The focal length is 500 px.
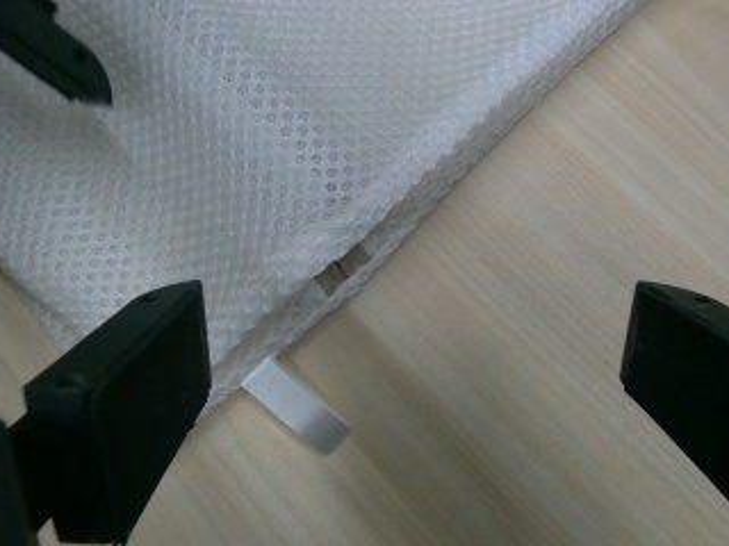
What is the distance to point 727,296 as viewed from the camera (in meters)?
0.14

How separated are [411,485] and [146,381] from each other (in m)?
0.09

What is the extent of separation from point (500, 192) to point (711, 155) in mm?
64

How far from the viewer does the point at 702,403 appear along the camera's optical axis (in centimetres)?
7.4

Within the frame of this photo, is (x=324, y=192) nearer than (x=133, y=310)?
No

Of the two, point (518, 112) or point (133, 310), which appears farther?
point (518, 112)

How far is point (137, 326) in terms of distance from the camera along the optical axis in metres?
0.07

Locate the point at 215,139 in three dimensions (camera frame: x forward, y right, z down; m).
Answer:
(0.145, -0.043, -0.039)

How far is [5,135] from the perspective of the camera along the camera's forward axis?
156 mm

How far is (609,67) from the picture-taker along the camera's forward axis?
15.3 centimetres

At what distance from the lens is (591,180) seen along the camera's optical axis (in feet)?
0.48

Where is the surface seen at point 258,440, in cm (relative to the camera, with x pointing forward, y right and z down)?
(13.9, -3.0, 4.7)

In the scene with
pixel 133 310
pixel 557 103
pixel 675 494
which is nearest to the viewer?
pixel 133 310

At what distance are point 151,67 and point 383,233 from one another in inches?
3.38

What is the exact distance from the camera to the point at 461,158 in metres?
0.14

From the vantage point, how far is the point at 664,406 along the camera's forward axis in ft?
0.27

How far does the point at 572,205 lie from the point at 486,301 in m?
0.04

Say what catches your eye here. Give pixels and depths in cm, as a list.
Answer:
- cloth (267, 146): 14.3 cm
- small white tag (297, 410): 13.8 cm
